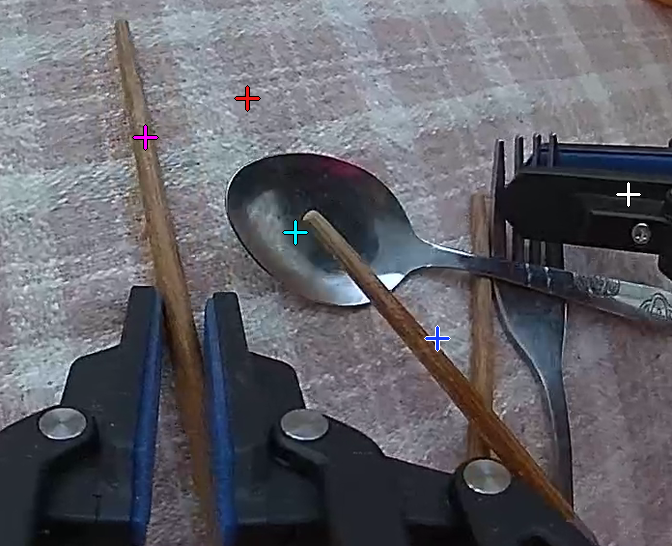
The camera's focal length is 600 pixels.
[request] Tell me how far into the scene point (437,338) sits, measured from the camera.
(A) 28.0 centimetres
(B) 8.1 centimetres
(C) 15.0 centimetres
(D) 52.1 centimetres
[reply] (C)
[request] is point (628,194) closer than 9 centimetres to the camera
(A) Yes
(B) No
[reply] (B)
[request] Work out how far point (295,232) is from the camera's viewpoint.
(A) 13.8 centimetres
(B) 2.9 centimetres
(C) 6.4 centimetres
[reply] (A)
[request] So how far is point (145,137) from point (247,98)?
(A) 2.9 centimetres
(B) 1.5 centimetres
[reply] (A)
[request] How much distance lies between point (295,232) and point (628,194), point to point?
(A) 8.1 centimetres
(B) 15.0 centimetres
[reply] (A)
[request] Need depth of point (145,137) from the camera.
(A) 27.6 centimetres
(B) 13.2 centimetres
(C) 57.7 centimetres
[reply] (B)
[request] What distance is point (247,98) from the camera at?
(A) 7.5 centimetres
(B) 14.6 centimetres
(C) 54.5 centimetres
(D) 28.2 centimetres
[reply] (B)
